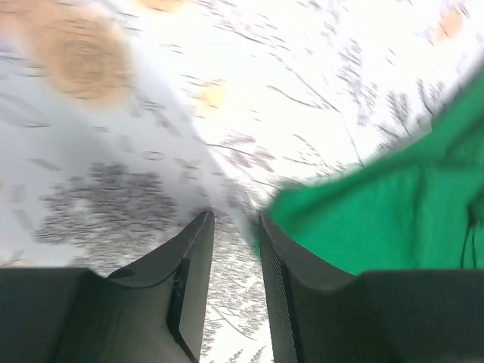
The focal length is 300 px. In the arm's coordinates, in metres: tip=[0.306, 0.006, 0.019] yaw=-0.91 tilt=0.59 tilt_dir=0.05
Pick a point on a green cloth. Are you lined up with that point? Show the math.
Green cloth: at (407, 212)
Spot straight below the gripper: (229, 214)
Error right in the image ≈ 0.121 m
Error up in the image ≈ -0.018 m
Image right, in the arm's axes = (cos(yaw), sin(yaw)) = (cos(-0.91), sin(-0.91)) = (0.614, -0.790)
Image up, in the arm's axes = (-sin(yaw), cos(yaw)) = (0.790, 0.614)
Move = error right × image right + error up × image up = 0.121 × (0.614, -0.790) + (-0.018) × (0.790, 0.614) = (0.060, -0.107) m
Goal = tip + move = (0.306, 0.006) + (0.060, -0.107) = (0.366, -0.101) m
Distance to move = √(0.060² + (-0.107)²) = 0.123 m
Lined up (within 0.02 m)? 0.123 ≥ 0.02, so no
